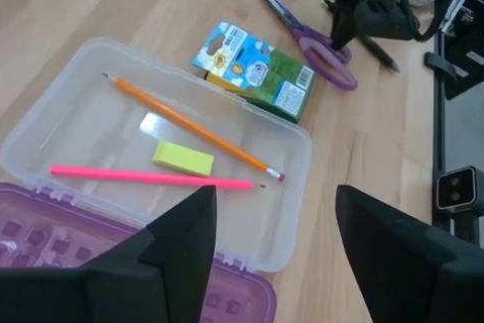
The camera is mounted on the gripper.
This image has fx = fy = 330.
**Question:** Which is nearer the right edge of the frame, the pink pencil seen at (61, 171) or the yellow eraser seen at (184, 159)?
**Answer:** the yellow eraser

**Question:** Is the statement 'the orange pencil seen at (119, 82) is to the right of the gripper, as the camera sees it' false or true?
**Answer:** false

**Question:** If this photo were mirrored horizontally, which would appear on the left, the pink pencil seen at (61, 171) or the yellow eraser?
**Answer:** the yellow eraser

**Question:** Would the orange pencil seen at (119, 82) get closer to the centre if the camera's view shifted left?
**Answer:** yes

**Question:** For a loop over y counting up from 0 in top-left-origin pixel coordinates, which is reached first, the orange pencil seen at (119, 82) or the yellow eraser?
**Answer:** the orange pencil

